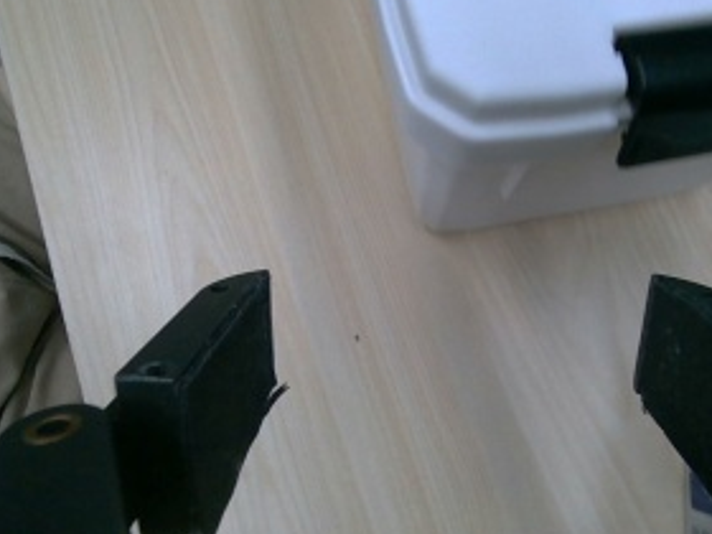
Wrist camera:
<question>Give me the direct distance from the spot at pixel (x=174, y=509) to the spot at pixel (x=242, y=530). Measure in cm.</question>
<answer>Approximately 20.2 cm.</answer>
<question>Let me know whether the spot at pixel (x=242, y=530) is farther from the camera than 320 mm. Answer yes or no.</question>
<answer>No.</answer>
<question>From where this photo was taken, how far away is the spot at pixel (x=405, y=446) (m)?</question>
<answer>The camera is 0.257 m from the spot at pixel (x=405, y=446).</answer>
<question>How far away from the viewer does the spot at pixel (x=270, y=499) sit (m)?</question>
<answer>Around 0.254 m.</answer>
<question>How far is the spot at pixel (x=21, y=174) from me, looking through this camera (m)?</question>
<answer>I'd say 0.388 m.</answer>
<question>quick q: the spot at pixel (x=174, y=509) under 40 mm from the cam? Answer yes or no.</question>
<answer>No.</answer>
